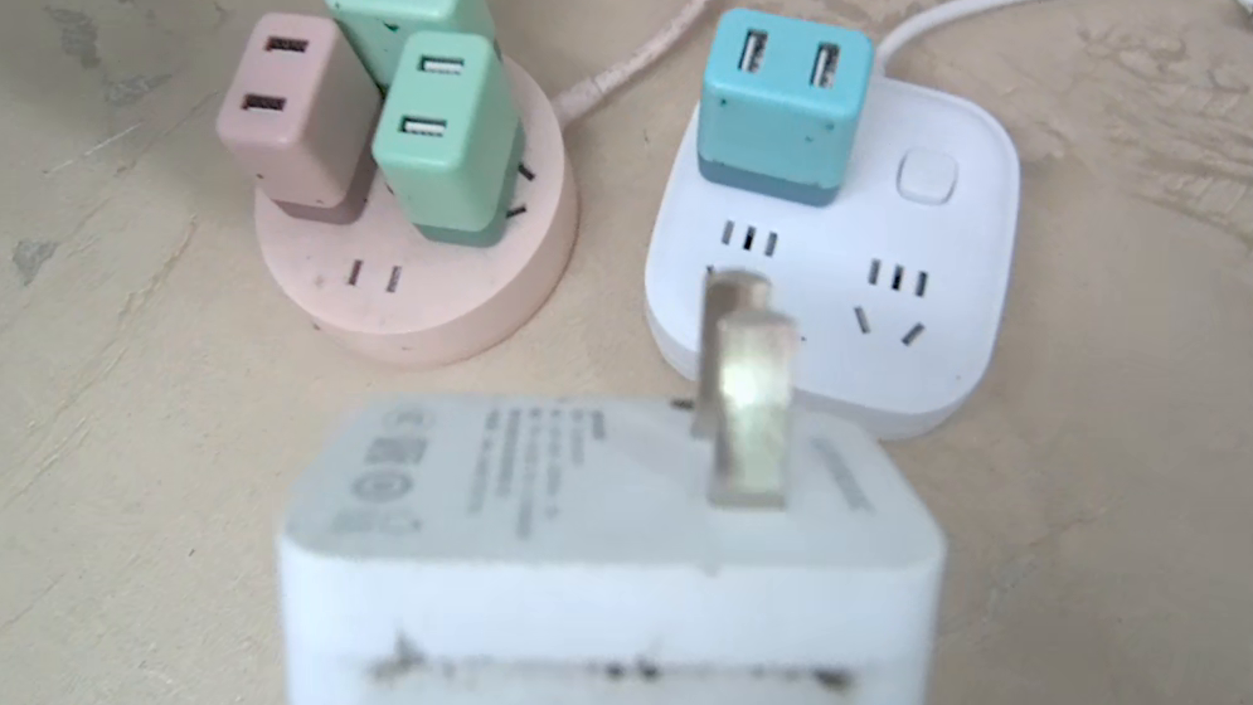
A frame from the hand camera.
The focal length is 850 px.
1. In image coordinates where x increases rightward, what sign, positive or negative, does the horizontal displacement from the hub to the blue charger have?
positive
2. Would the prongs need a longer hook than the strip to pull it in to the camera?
no
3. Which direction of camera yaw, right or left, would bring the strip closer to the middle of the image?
right
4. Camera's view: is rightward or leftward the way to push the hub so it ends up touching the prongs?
rightward
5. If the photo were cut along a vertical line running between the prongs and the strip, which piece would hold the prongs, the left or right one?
left
